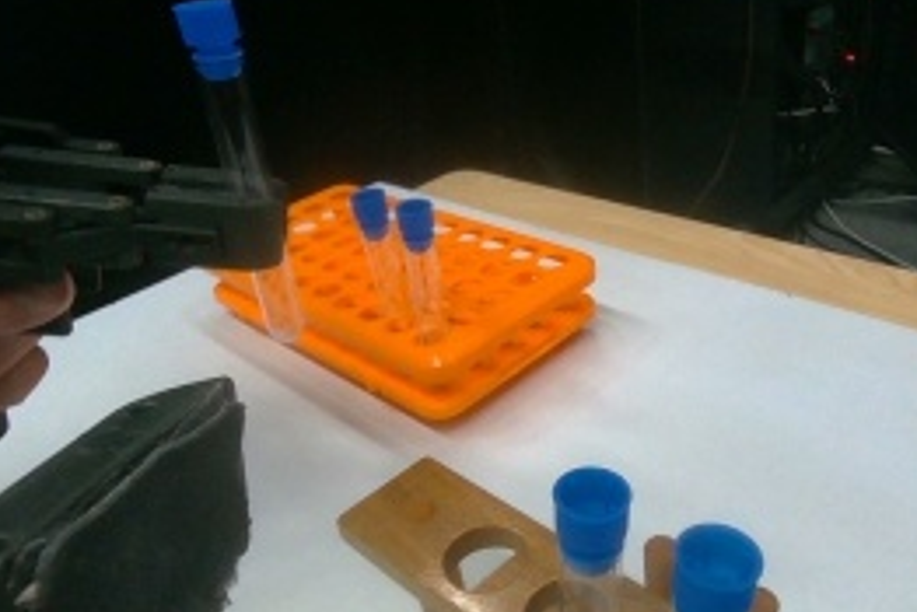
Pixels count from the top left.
Relative to where the blue-capped test tube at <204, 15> is in the frame, is the blue cap at <589, 491> up or down?
=> down
Compared with the blue-capped test tube, which side is the blue cap at <589, 491> on in the image, left or right?
=> right
Is the orange rack at <512, 278> positioned nearer to the camera than the blue cap at <589, 491>, or farther away from it? Answer with closer or farther.
=> farther
From the camera's view, does the orange rack at <512, 278> sit to the right or to the left of the blue-capped test tube?
=> right
Which way does the orange rack at <512, 278> need to move relative to the camera to reach the blue-capped test tube, farther or closer?
=> closer
